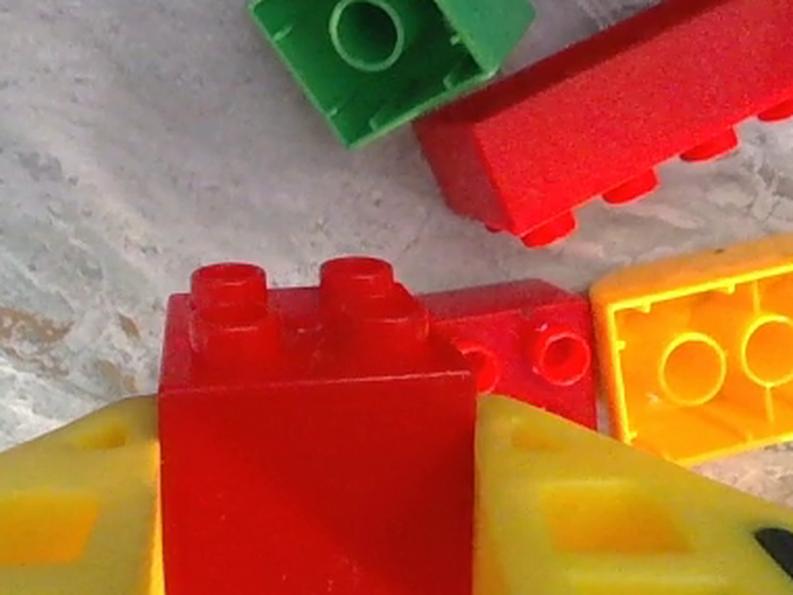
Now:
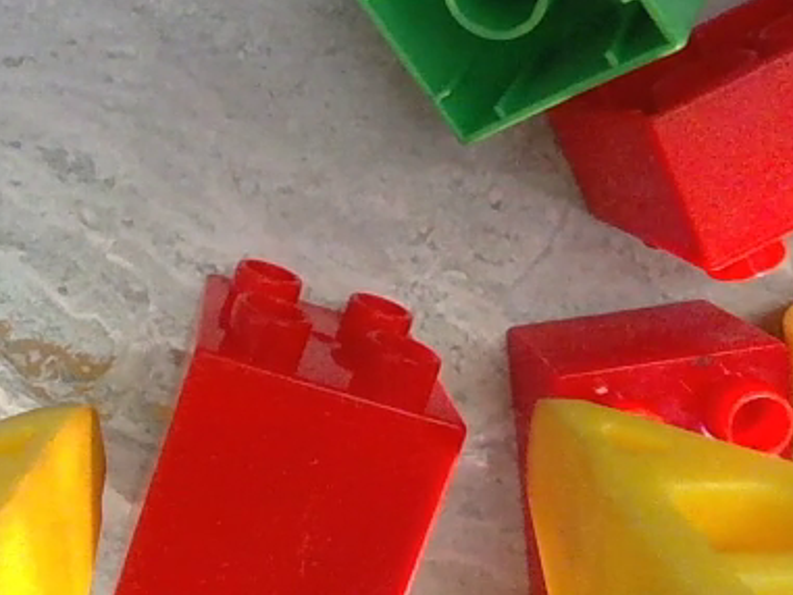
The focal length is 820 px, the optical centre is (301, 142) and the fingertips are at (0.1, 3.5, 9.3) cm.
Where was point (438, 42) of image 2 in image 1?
[327, 73]
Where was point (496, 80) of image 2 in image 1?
[372, 102]
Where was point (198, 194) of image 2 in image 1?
[144, 191]
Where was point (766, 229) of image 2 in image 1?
[557, 205]
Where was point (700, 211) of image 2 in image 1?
[510, 192]
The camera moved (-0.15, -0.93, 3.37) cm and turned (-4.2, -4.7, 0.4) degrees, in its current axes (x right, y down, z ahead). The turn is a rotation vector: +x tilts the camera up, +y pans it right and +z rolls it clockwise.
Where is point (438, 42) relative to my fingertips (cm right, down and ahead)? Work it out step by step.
In image 1: (327, 73)
Lens distortion: small
Without the rotation = (327, 73) rotated by (4.2, 4.7, -0.4) degrees = (395, 11)
Shift in x = 395 - 438 = -43 px
Pixels from centre = 395 - 301 = 94 px
Depth = (focal length * move right - pixels from centre * move ahead) / shift = (820 * (-0.15) - 94 * 3.37) / (-43) = (-123 - 316.78) / (-43) = -439.78 / (-43) = 10.2 cm
Right of the camera = (x - centre x) * depth / focal length = (438 - 301) * 10.2 / 820 = 1.7 cm
Down from the camera = (y - centre y) * depth / focal length = (42 - 142) * 10.2 / 820 = -1.2 cm
Offset = (right, down, depth) - fingertips = (1.7, -1.2, 10.2) - (0.1, 3.5, 9.3) = (1.6, -4.7, 0.9) cm
Between the fingers? no
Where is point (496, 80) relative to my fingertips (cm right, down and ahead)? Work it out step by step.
In image 1: (372, 102)
Lens distortion: small
Without the rotation = (372, 102) rotated by (4.2, 4.7, -0.4) degrees = (441, 40)
Shift in x = 441 - 496 = -55 px
Pixels from centre = 441 - 301 = 140 px
Depth = (focal length * move right - pixels from centre * move ahead) / shift = (820 * (-0.15) - 140 * 3.37) / (-55) = (-123 - 471.8) / (-55) = -594.8 / (-55) = 10.8 cm
Right of the camera = (x - centre x) * depth / focal length = (496 - 301) * 10.8 / 820 = 2.6 cm
Down from the camera = (y - centre y) * depth / focal length = (80 - 142) * 10.8 / 820 = -0.8 cm
Offset = (right, down, depth) - fingertips = (2.6, -0.8, 10.8) - (0.1, 3.5, 9.3) = (2.5, -4.3, 1.5) cm
Between the fingers? no
